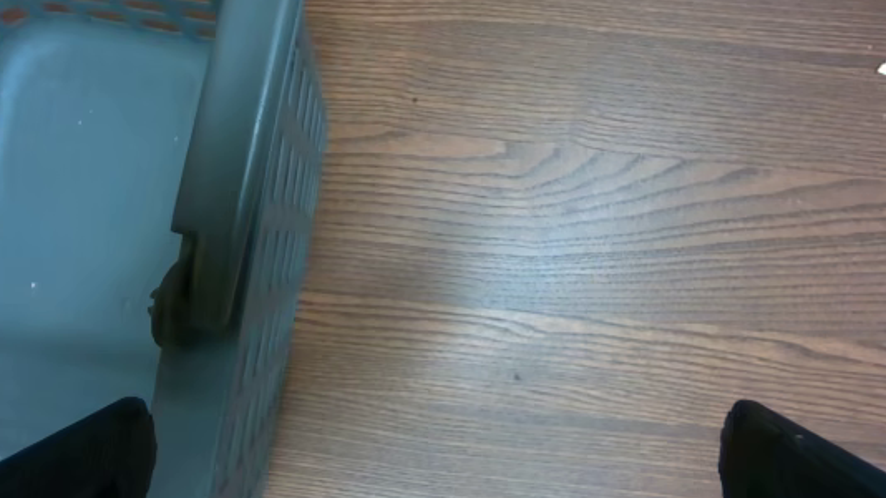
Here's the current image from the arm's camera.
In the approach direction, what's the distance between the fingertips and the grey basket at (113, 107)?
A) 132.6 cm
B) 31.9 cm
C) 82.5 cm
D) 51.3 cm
B) 31.9 cm
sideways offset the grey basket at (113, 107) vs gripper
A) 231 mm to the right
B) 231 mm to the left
B) 231 mm to the left
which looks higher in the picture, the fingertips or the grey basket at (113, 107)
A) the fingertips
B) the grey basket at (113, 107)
B) the grey basket at (113, 107)
